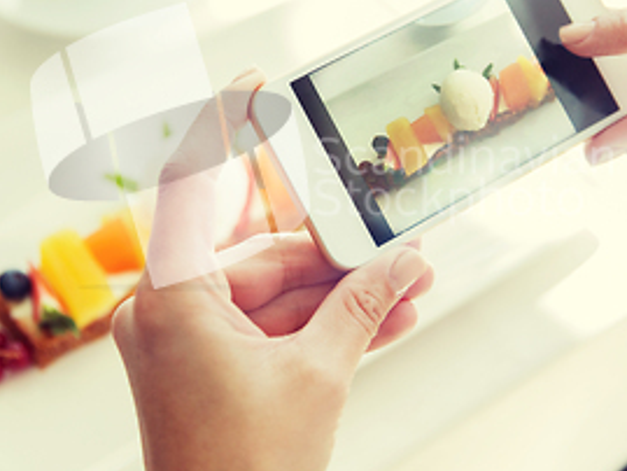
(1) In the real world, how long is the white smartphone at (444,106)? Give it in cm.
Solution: 13.9
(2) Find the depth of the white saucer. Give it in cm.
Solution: 54.7
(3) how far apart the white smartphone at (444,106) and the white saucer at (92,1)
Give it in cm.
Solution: 17.8
